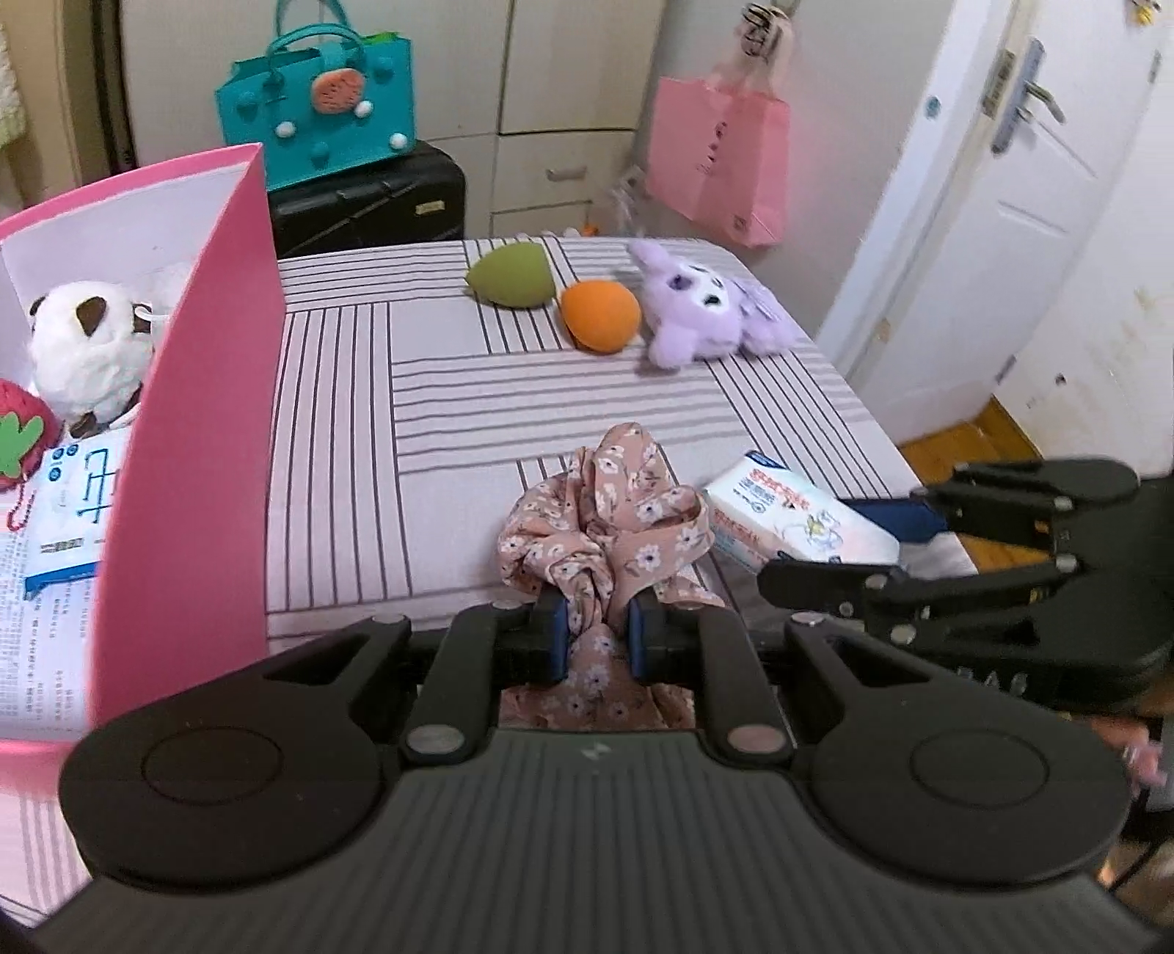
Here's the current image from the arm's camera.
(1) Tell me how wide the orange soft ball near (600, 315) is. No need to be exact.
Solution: 46 mm, roughly.
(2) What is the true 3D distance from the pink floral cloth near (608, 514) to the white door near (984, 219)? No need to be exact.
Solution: Close to 989 mm.
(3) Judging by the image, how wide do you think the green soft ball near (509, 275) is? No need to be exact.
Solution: Around 52 mm, I'd say.
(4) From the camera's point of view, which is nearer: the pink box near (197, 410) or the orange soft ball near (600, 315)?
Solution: The pink box, by the look of it.
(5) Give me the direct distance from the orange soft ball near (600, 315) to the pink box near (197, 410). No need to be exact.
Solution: Roughly 210 mm.
